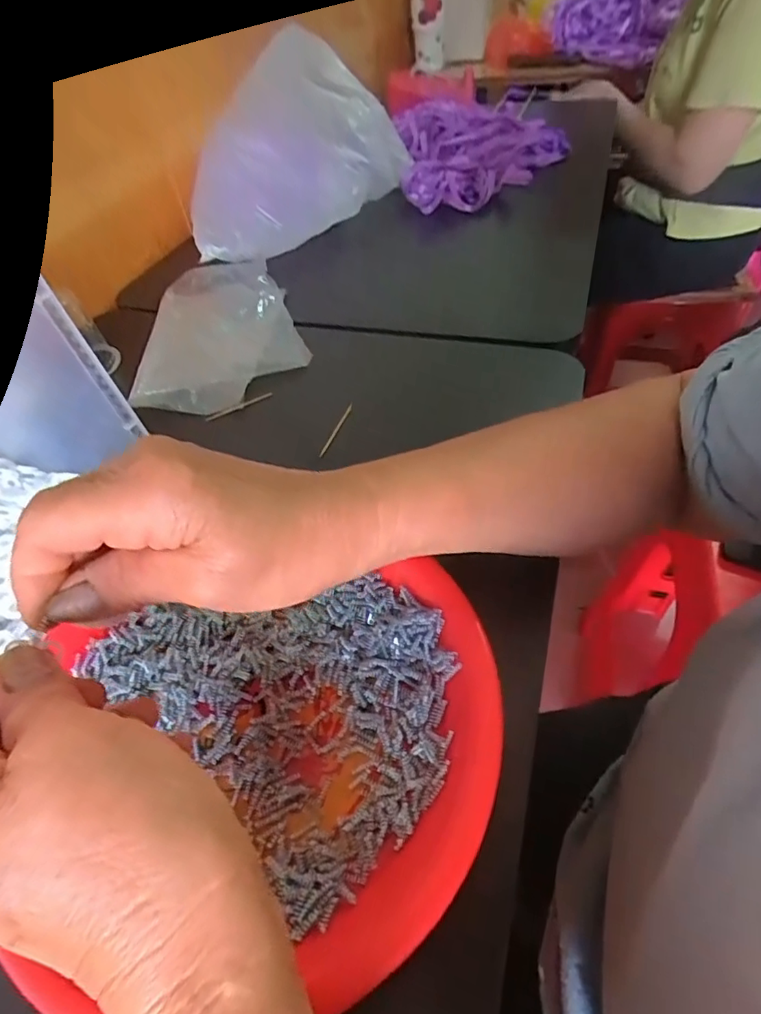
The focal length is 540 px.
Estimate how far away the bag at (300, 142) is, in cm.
58.7
